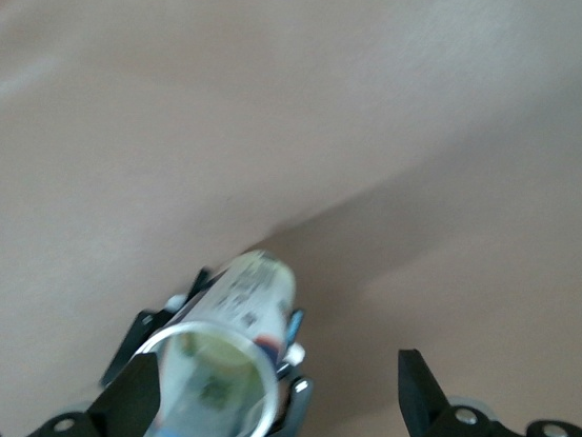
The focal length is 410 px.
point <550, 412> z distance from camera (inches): 16
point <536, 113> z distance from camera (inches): 14
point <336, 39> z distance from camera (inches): 14
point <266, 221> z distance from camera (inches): 15
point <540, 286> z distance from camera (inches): 15
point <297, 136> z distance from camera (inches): 15
